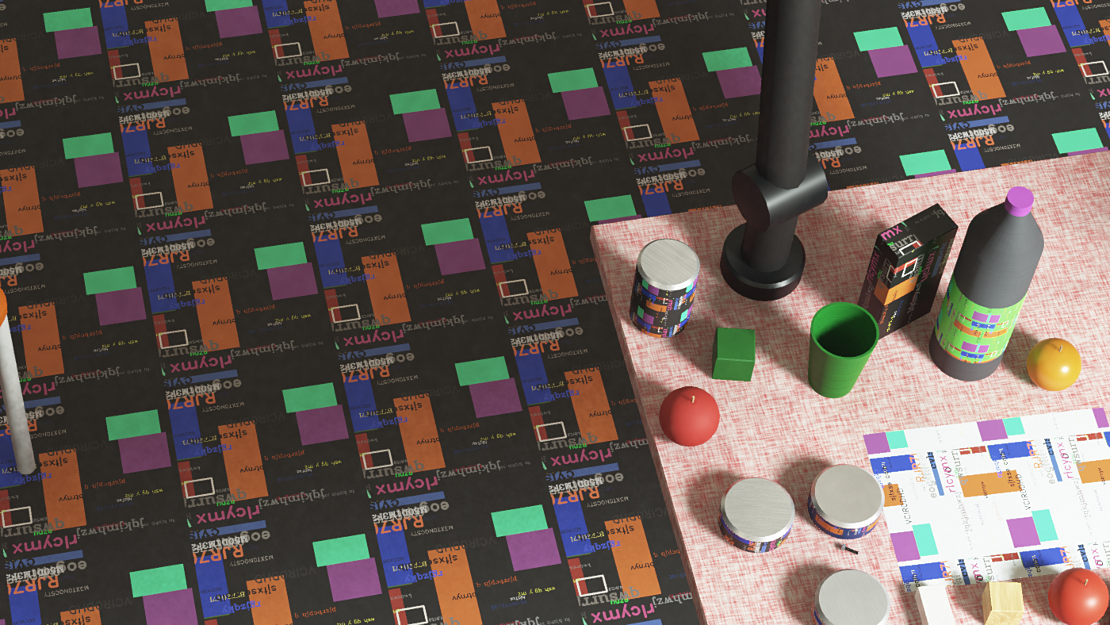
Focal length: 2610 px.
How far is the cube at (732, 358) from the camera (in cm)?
312.2
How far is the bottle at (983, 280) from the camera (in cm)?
295.3
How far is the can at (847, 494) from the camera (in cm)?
309.7
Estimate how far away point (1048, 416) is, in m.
3.10
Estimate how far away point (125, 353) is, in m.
4.15
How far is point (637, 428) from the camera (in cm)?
414.1
